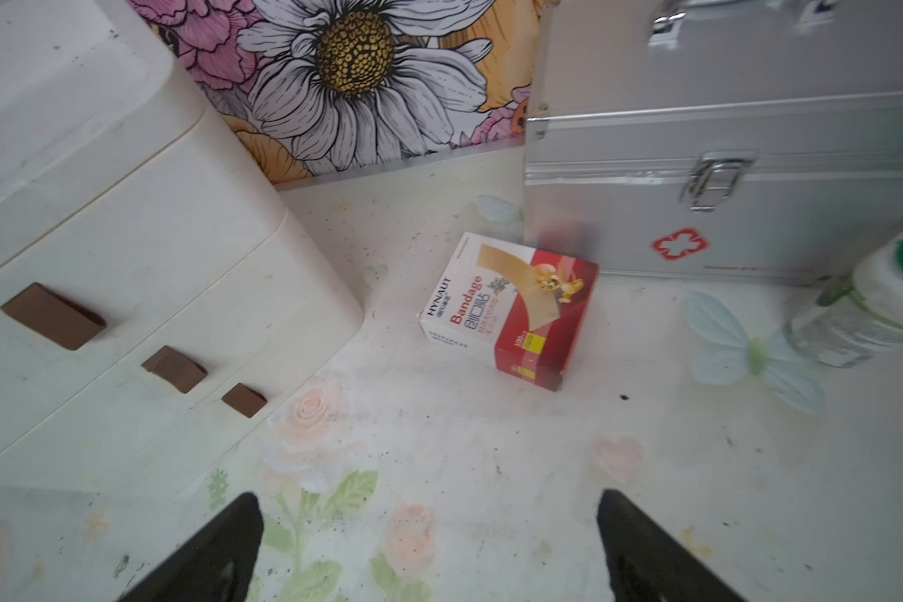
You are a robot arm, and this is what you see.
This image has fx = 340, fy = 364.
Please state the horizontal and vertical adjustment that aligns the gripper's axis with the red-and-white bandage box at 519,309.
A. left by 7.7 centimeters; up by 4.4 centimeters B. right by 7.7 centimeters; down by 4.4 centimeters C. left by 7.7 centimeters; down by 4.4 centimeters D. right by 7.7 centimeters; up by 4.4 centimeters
B
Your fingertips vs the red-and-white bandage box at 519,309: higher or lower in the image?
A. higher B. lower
B
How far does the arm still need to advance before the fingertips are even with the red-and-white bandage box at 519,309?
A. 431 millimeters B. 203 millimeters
B
